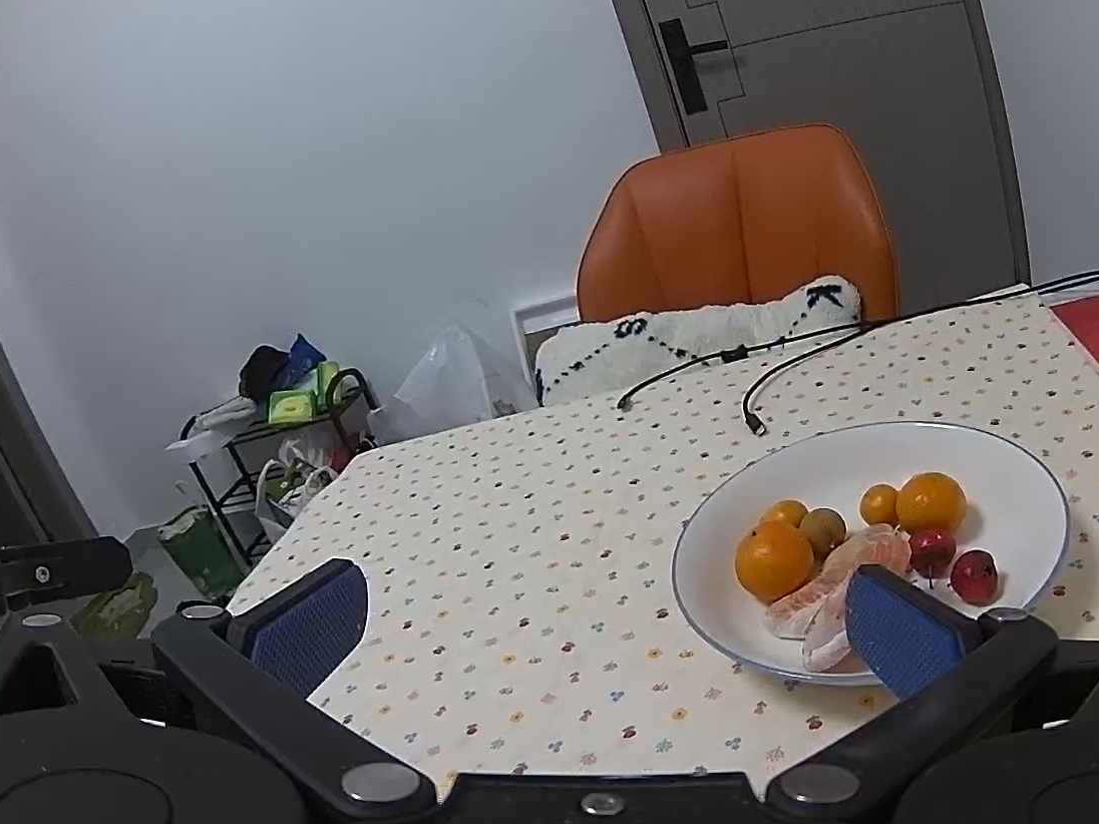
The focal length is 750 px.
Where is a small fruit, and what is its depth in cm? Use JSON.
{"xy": [772, 556], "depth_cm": 36.8}
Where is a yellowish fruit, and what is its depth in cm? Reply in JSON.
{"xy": [929, 502], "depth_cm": 36.3}
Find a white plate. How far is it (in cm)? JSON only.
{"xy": [1018, 520], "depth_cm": 34.2}
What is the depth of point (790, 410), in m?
0.577
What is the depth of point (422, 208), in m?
1.922
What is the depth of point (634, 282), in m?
1.088
